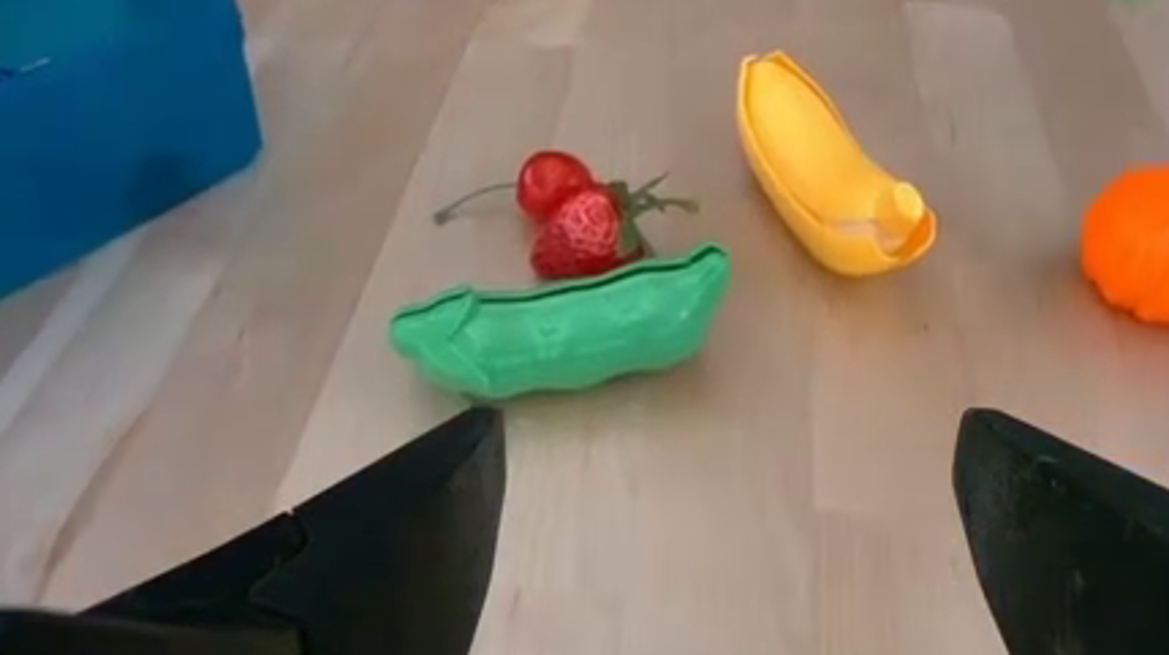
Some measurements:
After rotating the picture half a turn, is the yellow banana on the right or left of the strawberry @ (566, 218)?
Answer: left
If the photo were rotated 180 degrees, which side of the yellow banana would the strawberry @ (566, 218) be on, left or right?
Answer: right
